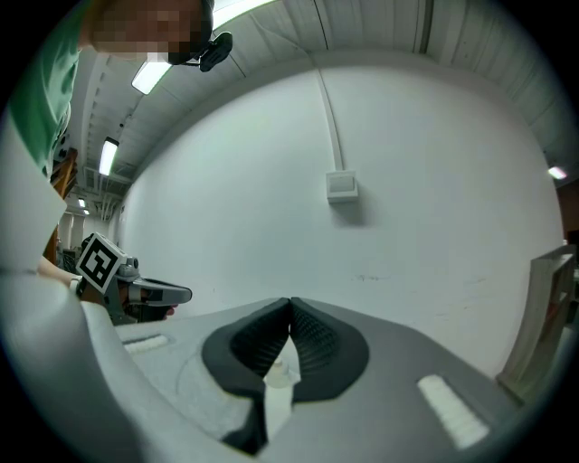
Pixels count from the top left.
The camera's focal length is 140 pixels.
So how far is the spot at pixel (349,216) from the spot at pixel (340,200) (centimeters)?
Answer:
It comes to 6 centimeters.
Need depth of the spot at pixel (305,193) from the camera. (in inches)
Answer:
I'd say 18 inches.
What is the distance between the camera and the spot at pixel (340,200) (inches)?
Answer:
The depth is 15 inches.
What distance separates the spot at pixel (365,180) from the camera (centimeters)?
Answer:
39 centimeters.
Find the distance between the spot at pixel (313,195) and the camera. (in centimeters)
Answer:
The depth is 44 centimeters.
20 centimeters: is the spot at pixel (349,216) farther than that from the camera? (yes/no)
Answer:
yes
